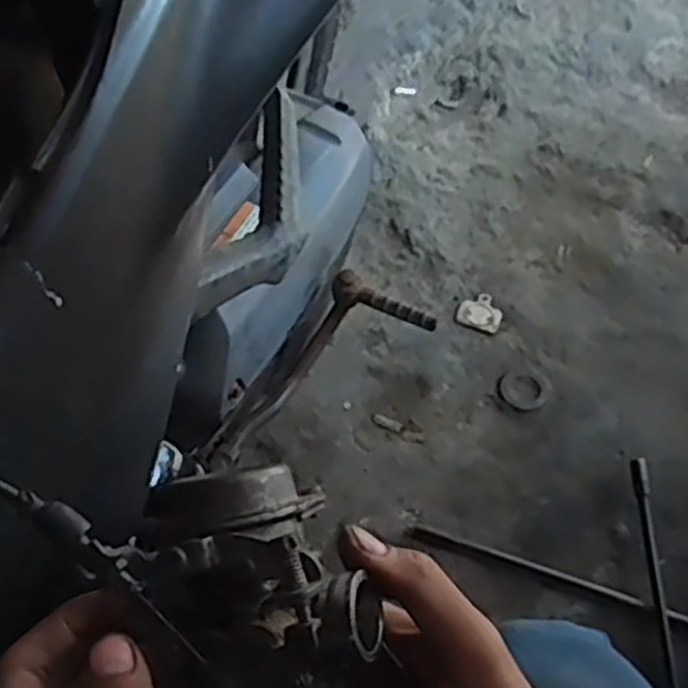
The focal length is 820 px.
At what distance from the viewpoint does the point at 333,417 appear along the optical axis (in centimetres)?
92.2

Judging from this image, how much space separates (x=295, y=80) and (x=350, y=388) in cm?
33.1

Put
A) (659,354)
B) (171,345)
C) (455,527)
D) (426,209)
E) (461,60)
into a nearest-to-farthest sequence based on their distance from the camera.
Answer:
(171,345) → (455,527) → (659,354) → (426,209) → (461,60)

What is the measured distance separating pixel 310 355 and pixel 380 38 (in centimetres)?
74.0

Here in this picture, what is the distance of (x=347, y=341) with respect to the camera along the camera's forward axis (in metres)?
0.972

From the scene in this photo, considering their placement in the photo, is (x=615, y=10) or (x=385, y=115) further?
(x=615, y=10)

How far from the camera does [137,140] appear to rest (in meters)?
0.309

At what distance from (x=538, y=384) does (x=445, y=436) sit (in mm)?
127

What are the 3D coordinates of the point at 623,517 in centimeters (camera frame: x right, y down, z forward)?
(28.9, 18.5, 86.9)

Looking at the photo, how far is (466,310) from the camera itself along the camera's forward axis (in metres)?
1.015

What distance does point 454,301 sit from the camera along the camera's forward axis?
1.031 metres

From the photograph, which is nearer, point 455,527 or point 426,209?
point 455,527

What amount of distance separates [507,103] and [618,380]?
0.454m

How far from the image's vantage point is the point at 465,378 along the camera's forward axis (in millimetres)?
964

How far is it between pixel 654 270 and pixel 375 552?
33.99 inches

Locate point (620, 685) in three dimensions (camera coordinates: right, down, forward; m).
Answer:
(0.135, 0.168, 0.395)

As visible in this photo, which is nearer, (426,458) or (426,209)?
(426,458)

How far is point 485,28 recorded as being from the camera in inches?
50.81

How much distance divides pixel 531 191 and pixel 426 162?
0.463 ft

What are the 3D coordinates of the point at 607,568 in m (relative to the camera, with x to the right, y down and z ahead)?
(0.267, 0.232, 0.840)

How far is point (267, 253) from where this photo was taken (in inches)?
17.80

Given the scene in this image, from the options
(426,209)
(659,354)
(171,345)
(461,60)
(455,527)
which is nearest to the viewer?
(171,345)

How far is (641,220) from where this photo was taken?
3.669ft
